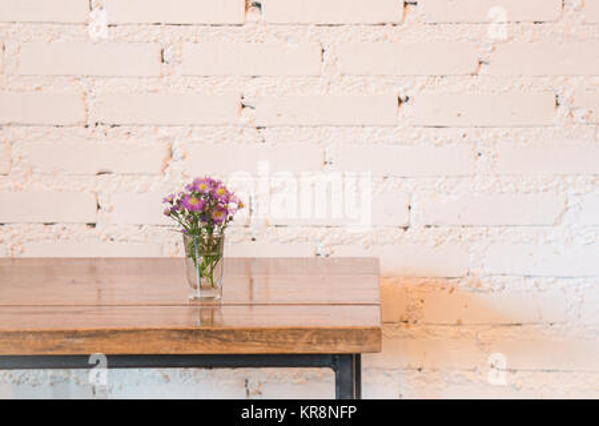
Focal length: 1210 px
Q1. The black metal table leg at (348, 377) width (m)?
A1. about 0.03 meters

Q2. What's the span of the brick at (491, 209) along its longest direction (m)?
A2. about 0.22 meters

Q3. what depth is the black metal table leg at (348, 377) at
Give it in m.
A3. about 1.37 meters

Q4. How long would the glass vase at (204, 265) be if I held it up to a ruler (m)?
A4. about 0.08 meters

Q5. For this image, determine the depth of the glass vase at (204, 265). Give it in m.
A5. about 1.48 meters

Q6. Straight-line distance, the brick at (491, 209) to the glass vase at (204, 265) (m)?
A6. about 0.53 meters

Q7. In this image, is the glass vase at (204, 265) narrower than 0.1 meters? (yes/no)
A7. yes

